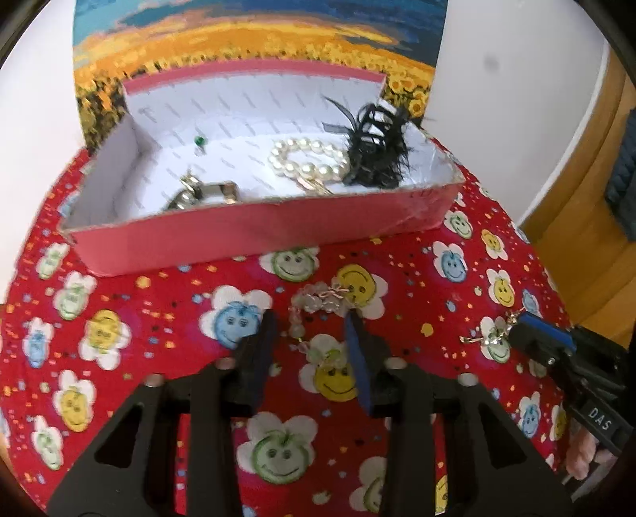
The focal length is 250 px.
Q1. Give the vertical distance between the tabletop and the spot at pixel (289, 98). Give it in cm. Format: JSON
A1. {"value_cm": 5}

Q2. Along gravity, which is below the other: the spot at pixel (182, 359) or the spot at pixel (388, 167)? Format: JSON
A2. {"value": "spot at pixel (182, 359)"}

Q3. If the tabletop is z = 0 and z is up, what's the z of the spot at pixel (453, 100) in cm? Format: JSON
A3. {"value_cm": 7}

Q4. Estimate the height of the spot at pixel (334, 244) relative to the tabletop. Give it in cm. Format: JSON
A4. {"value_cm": 0}

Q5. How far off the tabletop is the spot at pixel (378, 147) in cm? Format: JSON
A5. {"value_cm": 4}

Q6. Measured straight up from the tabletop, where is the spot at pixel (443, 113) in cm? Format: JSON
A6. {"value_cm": 3}

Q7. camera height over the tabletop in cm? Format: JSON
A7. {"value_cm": 13}

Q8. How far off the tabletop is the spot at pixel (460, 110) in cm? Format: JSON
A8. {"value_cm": 5}

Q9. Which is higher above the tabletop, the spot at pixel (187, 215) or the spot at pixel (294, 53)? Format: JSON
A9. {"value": "spot at pixel (294, 53)"}

